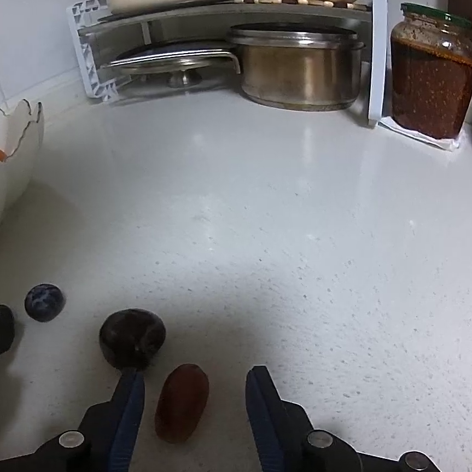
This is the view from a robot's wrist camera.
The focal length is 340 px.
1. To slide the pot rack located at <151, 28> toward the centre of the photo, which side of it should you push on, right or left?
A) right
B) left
B
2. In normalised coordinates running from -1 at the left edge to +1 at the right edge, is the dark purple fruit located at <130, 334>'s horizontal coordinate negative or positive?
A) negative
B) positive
A
